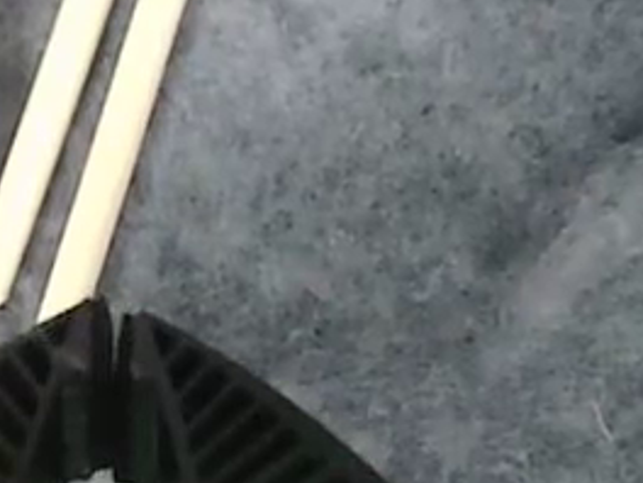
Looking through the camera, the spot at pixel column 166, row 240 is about 5.5 inches away.
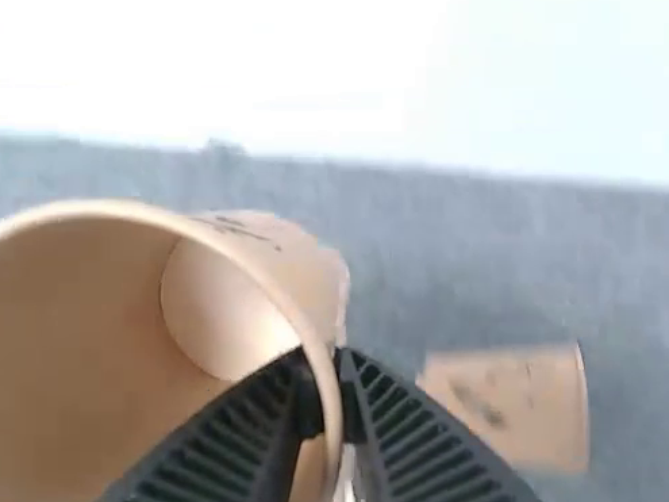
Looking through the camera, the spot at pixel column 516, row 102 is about 17.5 inches away.
